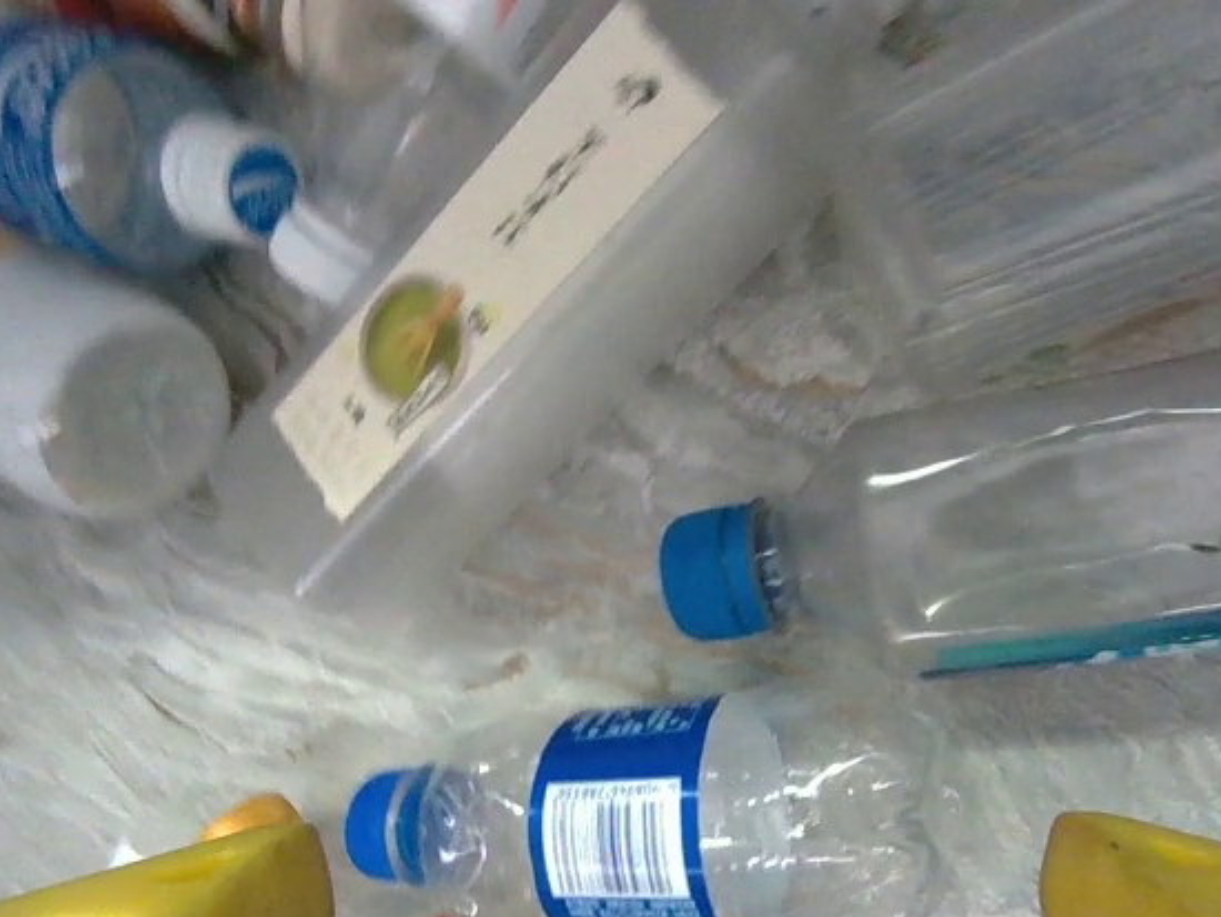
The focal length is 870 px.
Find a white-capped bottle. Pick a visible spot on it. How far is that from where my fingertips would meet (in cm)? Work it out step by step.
Where the fingertips would meet: at (687, 862), depth ~ 9.3 cm
White-capped bottle: at (105, 149), depth ~ 22.8 cm
Forward = object depth - fingertip depth = 22.8 - 9.3 = 13.5 cm
Right of the fingertips ~ -15.3 cm
Down from the fingertips ~ -13.8 cm
Straight-line distance = sqrt(forward**2 + right**2 + down**2) = sqrt(13.5**2 + (-15.3)**2 + (-13.8)**2) = 24.6 cm
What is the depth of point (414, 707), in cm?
26.6
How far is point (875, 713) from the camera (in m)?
0.218
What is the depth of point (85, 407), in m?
0.231
